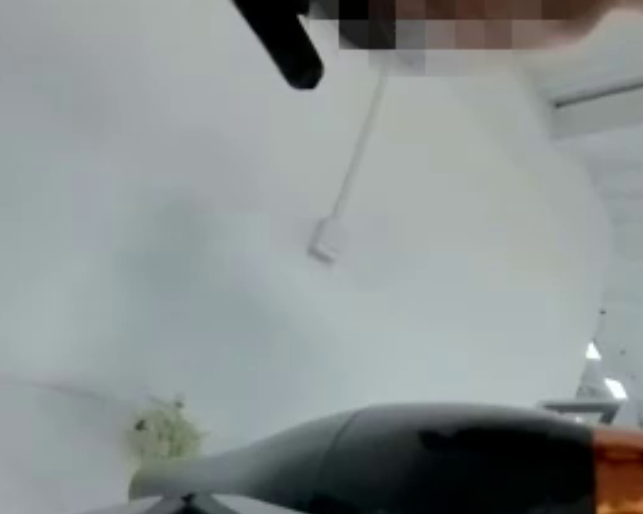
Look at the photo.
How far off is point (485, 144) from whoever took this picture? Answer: I'd estimate 137.0 centimetres.
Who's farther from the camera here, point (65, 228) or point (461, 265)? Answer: Point (461, 265), I'd say.
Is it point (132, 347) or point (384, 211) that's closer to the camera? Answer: Point (132, 347) is closer.
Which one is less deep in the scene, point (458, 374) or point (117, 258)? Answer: Point (117, 258) is closer to the camera.
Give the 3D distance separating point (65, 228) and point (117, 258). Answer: About 12.6 centimetres, straight-line.
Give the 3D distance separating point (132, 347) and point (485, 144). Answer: The distance is about 132.3 centimetres.
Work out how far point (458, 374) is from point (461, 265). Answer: They're about 35.9 centimetres apart.
